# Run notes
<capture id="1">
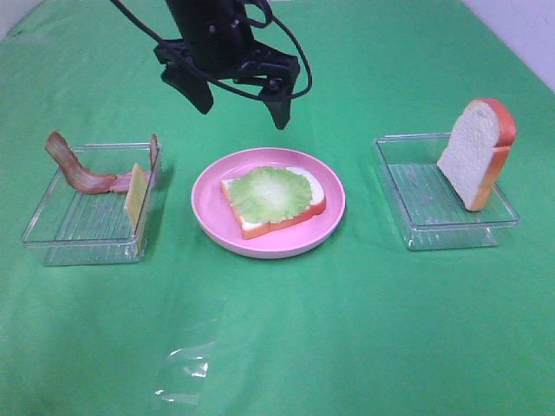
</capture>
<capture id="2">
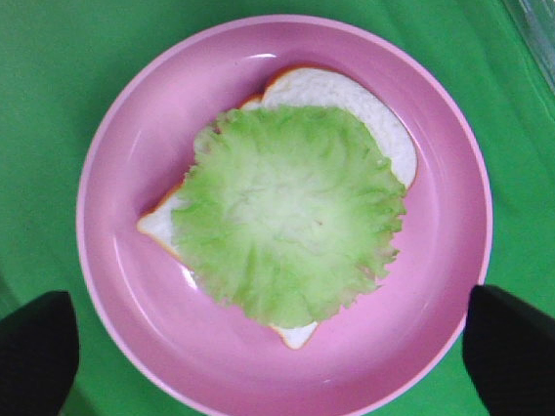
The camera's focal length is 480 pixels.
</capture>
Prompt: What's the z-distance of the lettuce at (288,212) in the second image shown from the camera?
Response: 0.245 m or so.

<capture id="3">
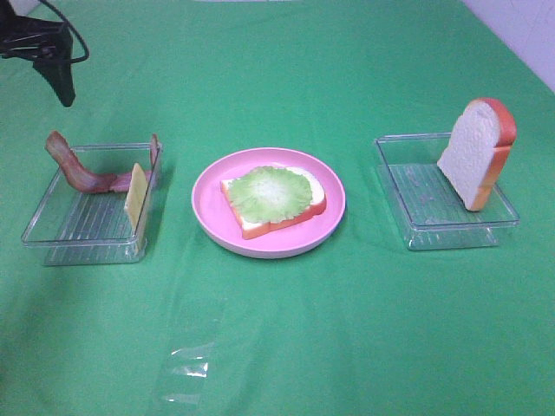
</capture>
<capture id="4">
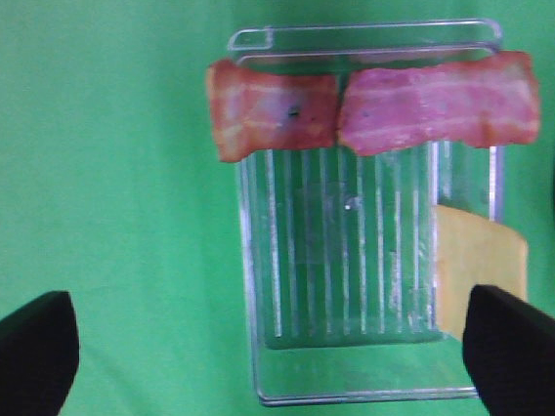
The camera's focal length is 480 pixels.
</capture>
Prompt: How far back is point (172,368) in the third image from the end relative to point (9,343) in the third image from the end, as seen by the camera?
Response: Point (172,368) in the third image from the end is farther by 0.158 m.

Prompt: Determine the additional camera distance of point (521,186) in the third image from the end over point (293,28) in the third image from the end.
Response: About 0.053 m.

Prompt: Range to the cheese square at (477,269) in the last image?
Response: Around 0.264 m.

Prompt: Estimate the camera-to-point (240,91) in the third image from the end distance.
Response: Looks like 0.256 m.

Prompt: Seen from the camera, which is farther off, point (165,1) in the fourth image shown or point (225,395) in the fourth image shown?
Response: Point (225,395) in the fourth image shown, it's more distant.

